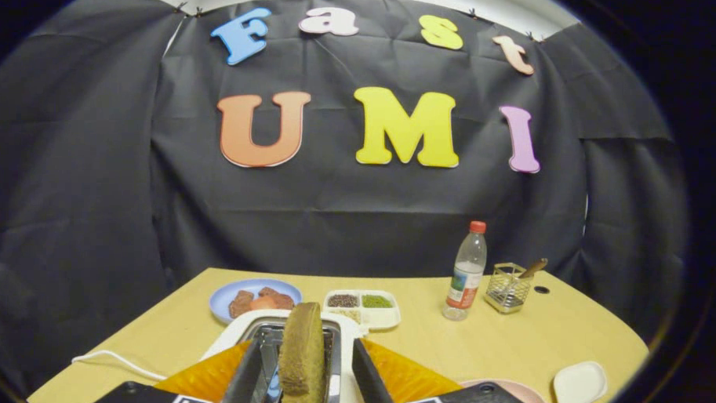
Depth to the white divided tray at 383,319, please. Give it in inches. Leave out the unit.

17.8

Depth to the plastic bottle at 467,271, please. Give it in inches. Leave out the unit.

18.0

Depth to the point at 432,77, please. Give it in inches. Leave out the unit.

32.3

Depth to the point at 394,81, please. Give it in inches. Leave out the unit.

32.0

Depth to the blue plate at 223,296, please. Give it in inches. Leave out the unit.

18.8

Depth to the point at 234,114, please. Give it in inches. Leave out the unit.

29.7

